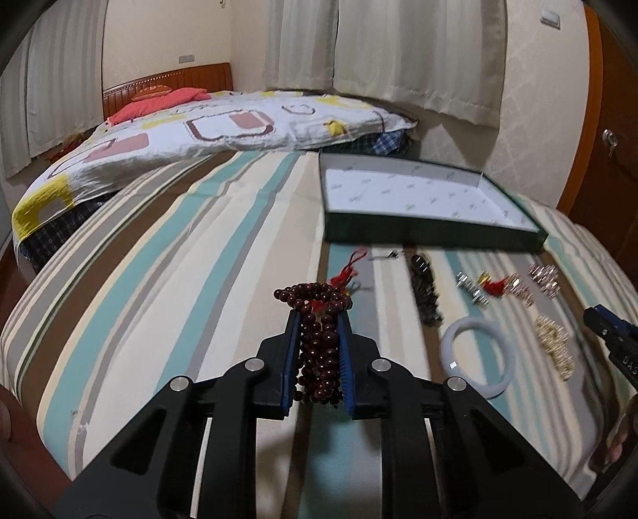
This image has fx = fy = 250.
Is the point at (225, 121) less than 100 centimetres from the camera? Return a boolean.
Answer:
True
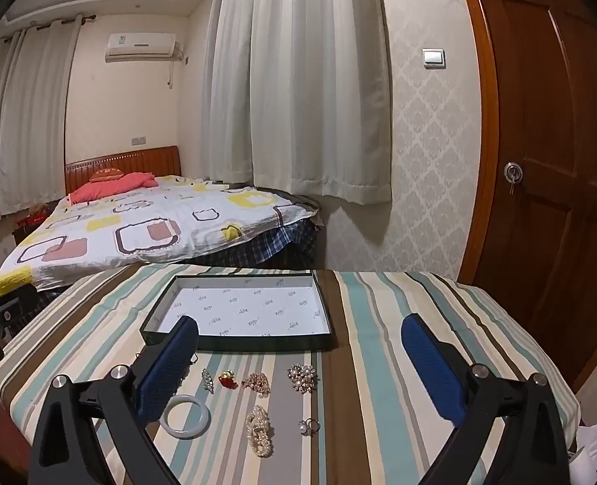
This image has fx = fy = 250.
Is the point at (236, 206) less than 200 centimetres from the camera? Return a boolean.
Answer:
True
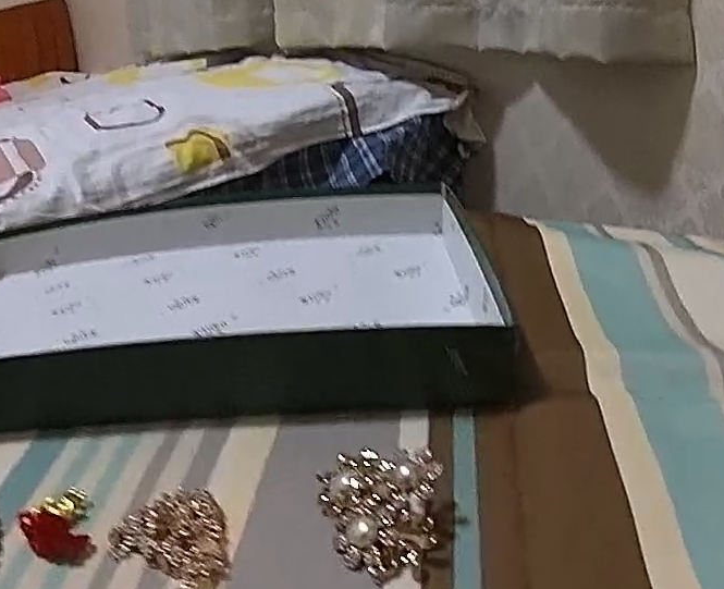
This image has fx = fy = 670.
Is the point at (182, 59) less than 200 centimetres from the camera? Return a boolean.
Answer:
True
